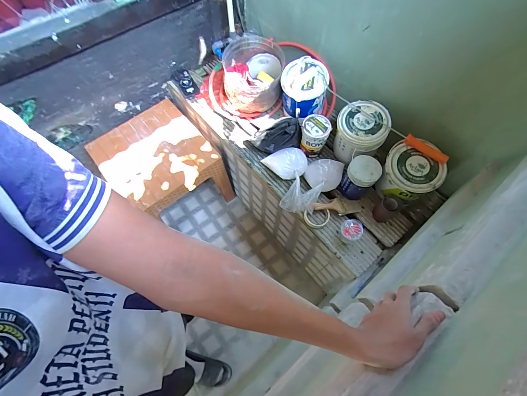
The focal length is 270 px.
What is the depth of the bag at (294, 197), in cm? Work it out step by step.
Opposite edges: (282, 149), (308, 209)
Real size ≈ 25.4 cm
Size in pixels = √((308 − 282)² + (209 − 149)²) = 65 px
Distance from the camera = focal length × real size ÷ size in pixels = 270 × 25.4 ÷ 65 = 105.5 cm
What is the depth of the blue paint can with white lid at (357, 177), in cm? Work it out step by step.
Opposite edges: (376, 159), (341, 194)
Real size ≈ 18.5 cm
Size in pixels = √((376 − 341)² + (194 − 159)²) = 49 px
Distance from the camera = focal length × real size ÷ size in pixels = 270 × 18.5 ÷ 49 = 101.9 cm
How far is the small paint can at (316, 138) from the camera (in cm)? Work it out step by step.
Opposite edges: (313, 114), (313, 156)
Real size ≈ 17.1 cm
Size in pixels = 156 − 114 = 42 px
Distance from the camera = focal length × real size ÷ size in pixels = 270 × 17.1 ÷ 42 = 109.9 cm
